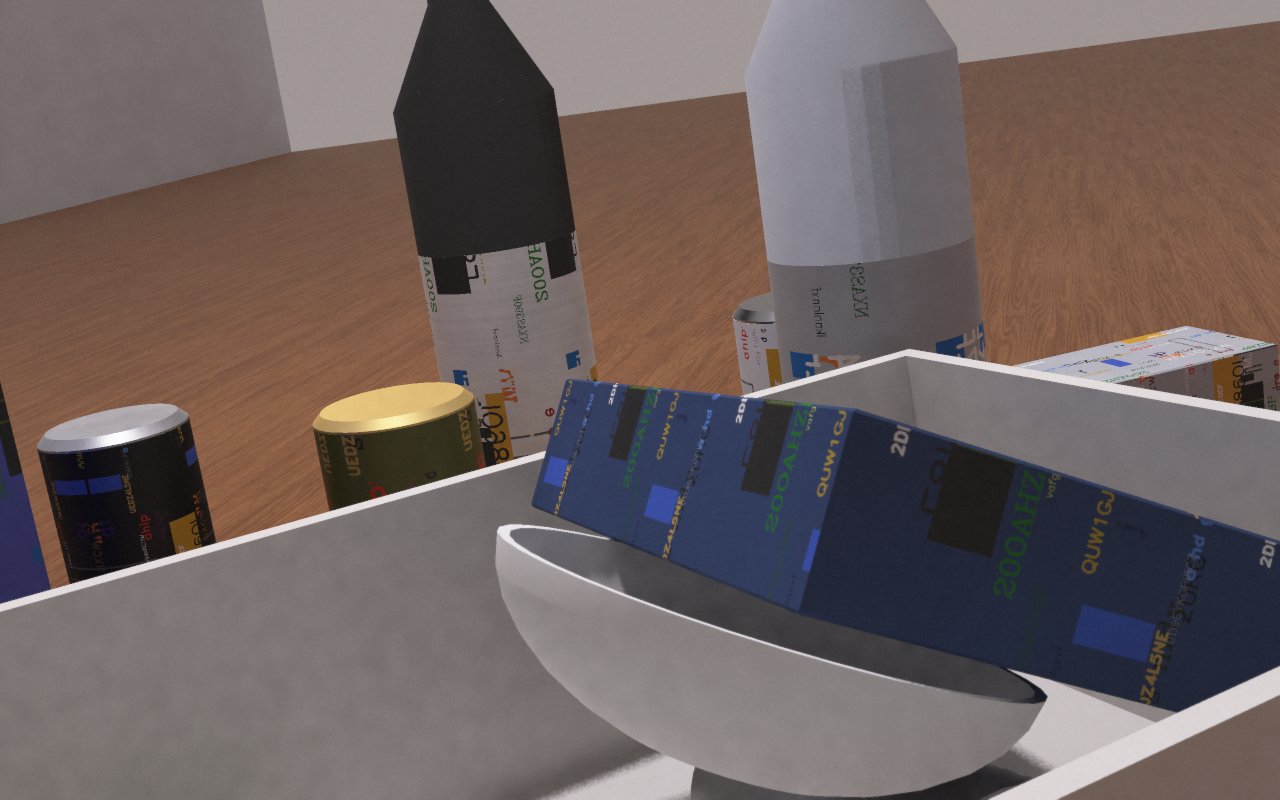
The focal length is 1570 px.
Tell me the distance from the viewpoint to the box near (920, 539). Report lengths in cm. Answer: 33
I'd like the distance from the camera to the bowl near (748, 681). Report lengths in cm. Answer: 32
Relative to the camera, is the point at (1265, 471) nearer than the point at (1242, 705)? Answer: No
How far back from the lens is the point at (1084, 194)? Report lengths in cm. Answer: 179
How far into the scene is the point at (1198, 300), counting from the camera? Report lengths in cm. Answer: 118
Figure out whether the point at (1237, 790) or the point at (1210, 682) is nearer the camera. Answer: point at (1237, 790)
